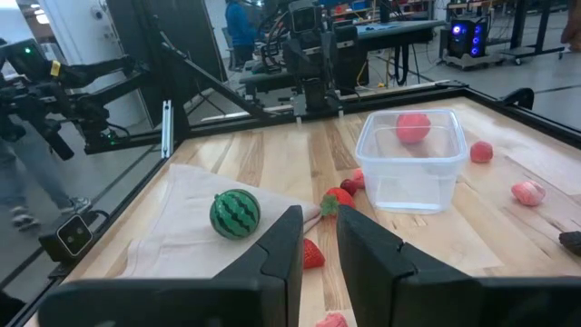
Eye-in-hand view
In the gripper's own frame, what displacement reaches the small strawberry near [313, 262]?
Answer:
Right: 1.3 cm / down: 15.0 cm / forward: 16.0 cm
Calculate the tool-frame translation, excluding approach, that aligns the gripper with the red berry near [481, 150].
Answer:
Right: 28.0 cm / down: 8.1 cm
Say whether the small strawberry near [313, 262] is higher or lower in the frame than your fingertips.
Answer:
Lower
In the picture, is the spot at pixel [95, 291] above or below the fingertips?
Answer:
Below
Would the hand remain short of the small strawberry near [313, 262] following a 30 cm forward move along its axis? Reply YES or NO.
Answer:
NO
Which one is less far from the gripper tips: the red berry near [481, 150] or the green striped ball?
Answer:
The green striped ball
